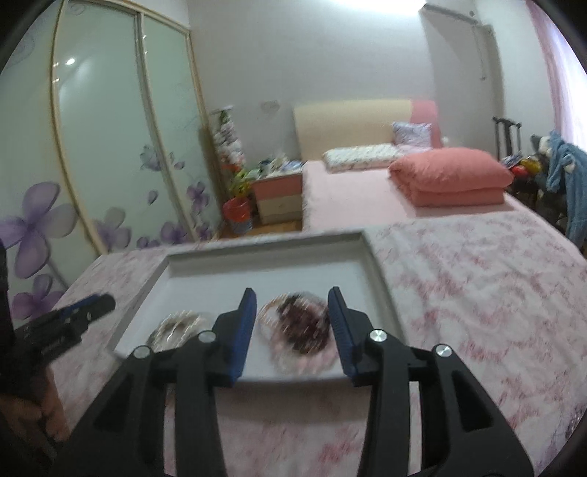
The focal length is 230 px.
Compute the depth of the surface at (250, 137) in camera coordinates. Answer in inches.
about 81.9 in

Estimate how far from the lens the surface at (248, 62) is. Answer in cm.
about 168.0 cm

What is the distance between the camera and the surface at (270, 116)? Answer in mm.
about 1964 mm

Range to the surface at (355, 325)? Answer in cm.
about 8.6 cm

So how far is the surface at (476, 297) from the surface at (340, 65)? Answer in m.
about 2.279 m

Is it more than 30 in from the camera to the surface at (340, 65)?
yep

